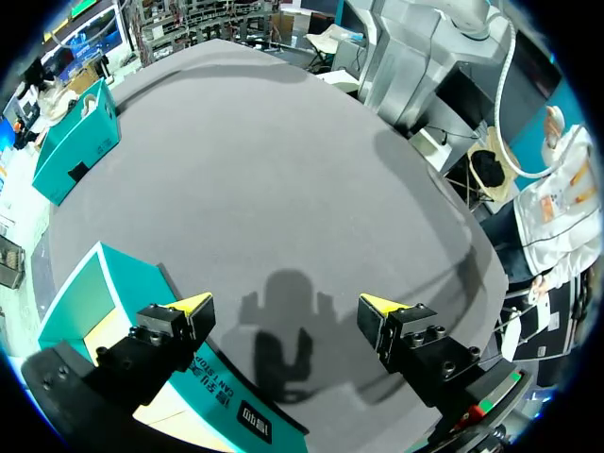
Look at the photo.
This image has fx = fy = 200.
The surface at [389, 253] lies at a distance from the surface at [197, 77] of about 747 millimetres.
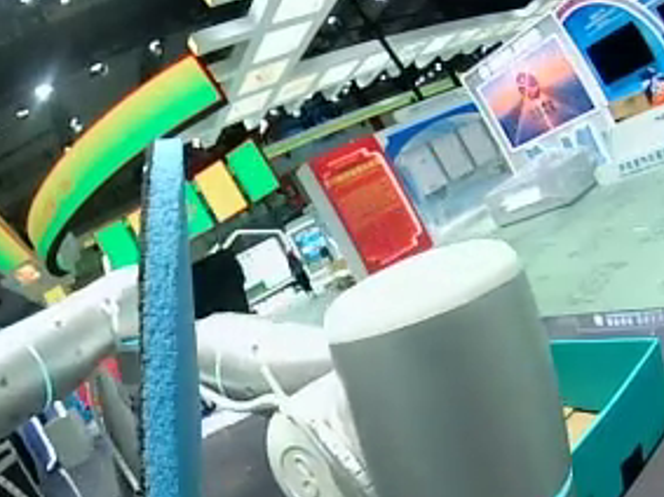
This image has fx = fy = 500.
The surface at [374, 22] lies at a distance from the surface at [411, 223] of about 4094 millimetres.
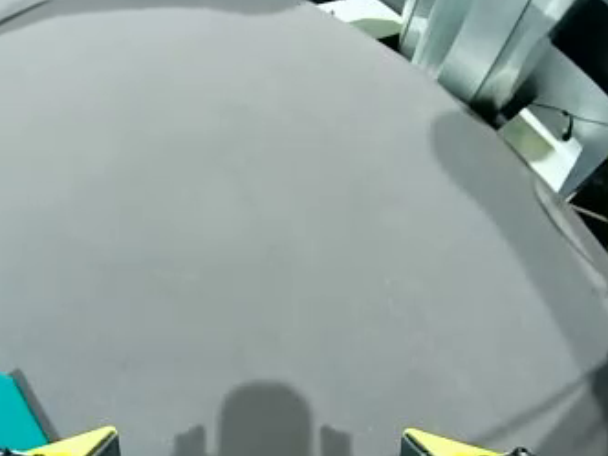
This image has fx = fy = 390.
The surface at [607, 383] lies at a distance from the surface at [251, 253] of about 430 millimetres.
